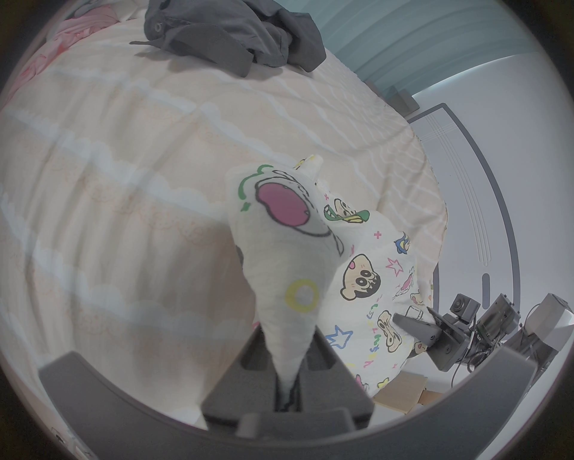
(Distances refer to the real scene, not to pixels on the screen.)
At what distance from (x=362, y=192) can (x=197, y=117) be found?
0.777 feet

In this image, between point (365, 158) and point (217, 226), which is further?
point (365, 158)

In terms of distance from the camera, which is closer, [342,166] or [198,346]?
[198,346]

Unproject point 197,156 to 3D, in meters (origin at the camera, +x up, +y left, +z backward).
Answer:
(0.055, 0.067, -0.100)

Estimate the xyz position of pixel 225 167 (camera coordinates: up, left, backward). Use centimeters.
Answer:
(4.9, 4.7, -11.1)

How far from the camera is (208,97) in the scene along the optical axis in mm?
111

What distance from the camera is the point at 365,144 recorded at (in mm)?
293

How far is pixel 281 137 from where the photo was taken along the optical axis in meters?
0.15

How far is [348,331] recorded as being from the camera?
0.10m

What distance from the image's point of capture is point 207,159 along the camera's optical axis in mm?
104

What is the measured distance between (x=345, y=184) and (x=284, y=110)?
0.413 feet

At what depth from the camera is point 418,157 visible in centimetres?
45.2

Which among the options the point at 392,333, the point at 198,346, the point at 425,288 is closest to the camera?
the point at 198,346

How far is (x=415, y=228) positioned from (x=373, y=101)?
67.1 cm

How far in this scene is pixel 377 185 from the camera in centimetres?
27.2

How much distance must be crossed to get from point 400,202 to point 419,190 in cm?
14.8

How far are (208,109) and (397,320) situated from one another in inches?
11.76

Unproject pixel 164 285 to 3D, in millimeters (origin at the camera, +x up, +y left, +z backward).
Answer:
(-33, 73, -74)

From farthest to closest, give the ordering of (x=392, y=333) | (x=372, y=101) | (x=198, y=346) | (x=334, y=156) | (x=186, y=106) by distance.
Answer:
(x=372, y=101)
(x=334, y=156)
(x=392, y=333)
(x=186, y=106)
(x=198, y=346)

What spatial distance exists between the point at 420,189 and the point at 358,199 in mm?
389

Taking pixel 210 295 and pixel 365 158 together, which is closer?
pixel 210 295

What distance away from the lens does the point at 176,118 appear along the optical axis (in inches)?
3.62

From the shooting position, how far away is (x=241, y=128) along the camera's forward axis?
126mm
